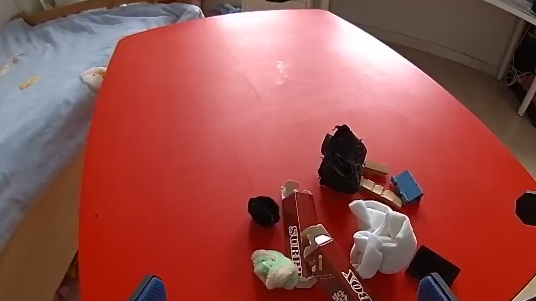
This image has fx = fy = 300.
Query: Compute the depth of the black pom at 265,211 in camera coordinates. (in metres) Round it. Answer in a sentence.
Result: In this image, the depth of the black pom at 265,211 is roughly 0.23 metres.
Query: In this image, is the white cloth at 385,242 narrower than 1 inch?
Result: Nope.
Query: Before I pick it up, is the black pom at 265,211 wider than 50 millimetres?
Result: Nope.
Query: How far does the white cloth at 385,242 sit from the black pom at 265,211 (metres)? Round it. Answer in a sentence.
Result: The real-world distance between the black pom at 265,211 and the white cloth at 385,242 is approximately 0.09 metres.
